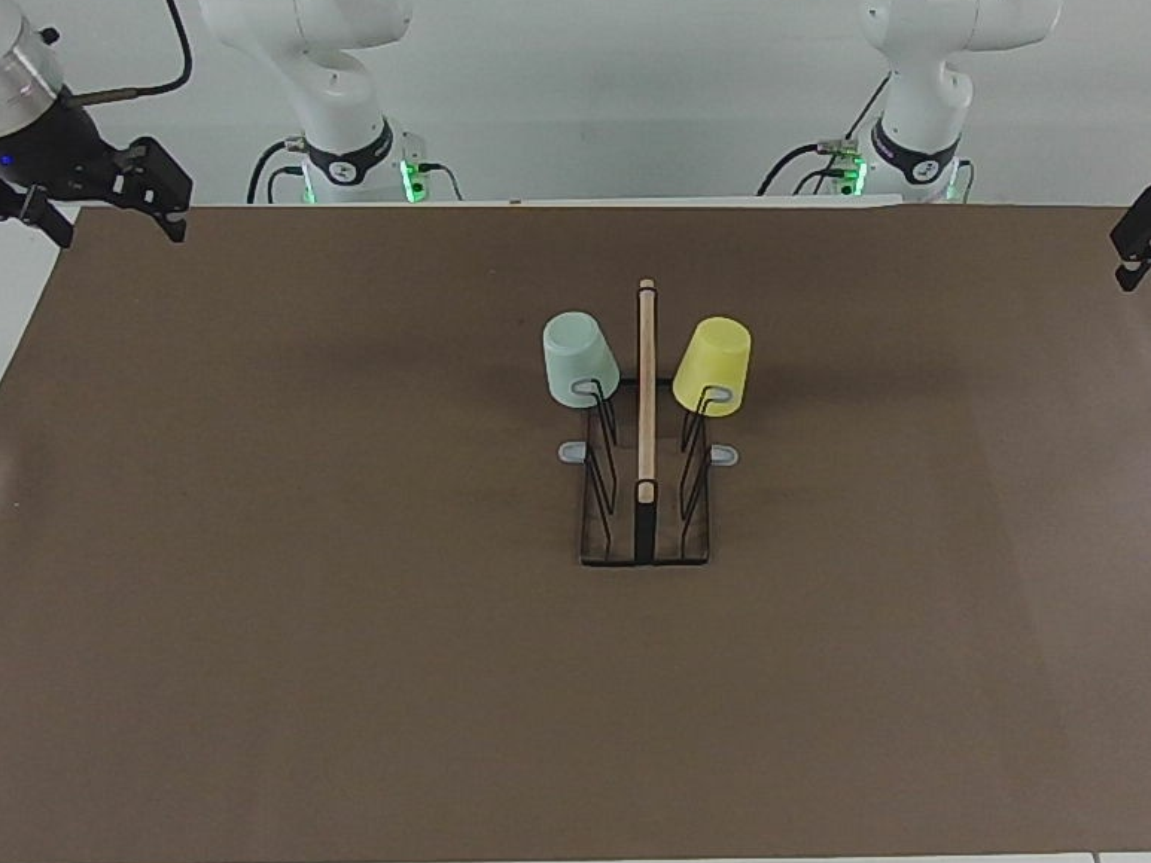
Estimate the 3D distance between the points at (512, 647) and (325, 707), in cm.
18.0
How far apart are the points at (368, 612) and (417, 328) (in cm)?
36.3
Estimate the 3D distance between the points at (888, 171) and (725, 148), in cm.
67.4
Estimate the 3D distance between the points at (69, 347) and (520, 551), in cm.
61.3
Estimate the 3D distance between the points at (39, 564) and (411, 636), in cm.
39.3
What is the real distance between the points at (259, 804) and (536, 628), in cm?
28.4
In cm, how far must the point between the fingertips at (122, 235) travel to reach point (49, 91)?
17.9
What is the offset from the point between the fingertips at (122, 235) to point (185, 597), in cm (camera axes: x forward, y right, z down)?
16.3, -3.0, 33.6
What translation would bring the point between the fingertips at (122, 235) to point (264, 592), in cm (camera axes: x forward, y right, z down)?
16.8, 4.7, 33.2
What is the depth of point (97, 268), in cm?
116.7
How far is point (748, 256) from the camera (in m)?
1.204
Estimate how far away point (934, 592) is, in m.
0.934
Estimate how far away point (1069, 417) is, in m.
1.055
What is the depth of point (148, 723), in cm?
84.3
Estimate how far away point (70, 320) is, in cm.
111.2
